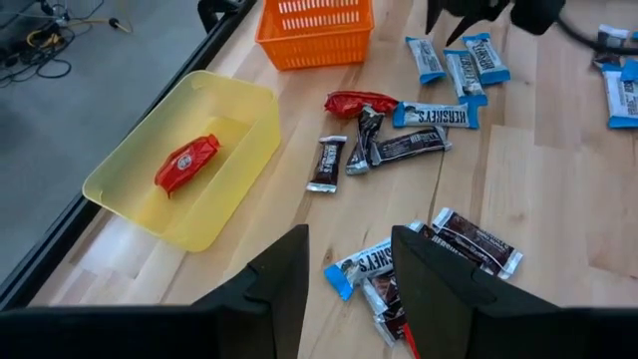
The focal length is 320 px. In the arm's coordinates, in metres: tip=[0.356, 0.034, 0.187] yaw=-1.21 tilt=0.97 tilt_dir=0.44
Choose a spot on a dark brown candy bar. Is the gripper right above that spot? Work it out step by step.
Dark brown candy bar: pixel (322, 183)
Spot straight below the gripper: (363, 338)
Offset right in the picture ≈ -0.032 m
Offset up in the picture ≈ 0.149 m
Picture right, in the arm's axes = (cos(yaw), sin(yaw)) = (cos(-1.21), sin(-1.21)) = (0.353, -0.936)
Picture up, in the arm's axes = (-sin(yaw), cos(yaw)) = (0.936, 0.353)
Move = offset right × picture right + offset up × picture up = -0.032 × (0.353, -0.936) + 0.149 × (0.936, 0.353) = (0.128, 0.083) m
Goal = tip + move = (0.356, 0.034) + (0.128, 0.083) = (0.484, 0.117) m
Length of the move = √(0.128² + 0.083²) = 0.153 m
Lined up (within 0.02 m)? 0.153 ≥ 0.02, so no
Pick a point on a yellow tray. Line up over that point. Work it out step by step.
Yellow tray: pixel (217, 105)
Spot straight below the gripper: (363, 338)
Offset right in the picture ≈ -0.162 m
Offset up in the picture ≈ 0.270 m
Picture right, in the arm's axes = (cos(yaw), sin(yaw)) = (cos(-1.21), sin(-1.21)) = (0.353, -0.936)
Picture up, in the arm's axes = (-sin(yaw), cos(yaw)) = (0.936, 0.353)
Move = offset right × picture right + offset up × picture up = -0.162 × (0.353, -0.936) + 0.270 × (0.936, 0.353) = (0.196, 0.247) m
Goal = tip + move = (0.356, 0.034) + (0.196, 0.247) = (0.552, 0.281) m
Length of the move = √(0.196² + 0.247²) = 0.315 m
Already lined up (within 0.02 m)? 0.315 ≥ 0.02, so no
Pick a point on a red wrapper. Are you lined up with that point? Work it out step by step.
Red wrapper: pixel (191, 156)
Spot straight below the gripper: (363, 338)
Offset right in the picture ≈ -0.179 m
Offset up in the picture ≈ 0.191 m
Picture right, in the arm's axes = (cos(yaw), sin(yaw)) = (cos(-1.21), sin(-1.21)) = (0.353, -0.936)
Picture up, in the arm's axes = (-sin(yaw), cos(yaw)) = (0.936, 0.353)
Move = offset right × picture right + offset up × picture up = -0.179 × (0.353, -0.936) + 0.191 × (0.936, 0.353) = (0.116, 0.235) m
Goal = tip + move = (0.356, 0.034) + (0.116, 0.235) = (0.472, 0.269) m
Length of the move = √(0.116² + 0.235²) = 0.262 m
Lined up (within 0.02 m)? 0.262 ≥ 0.02, so no
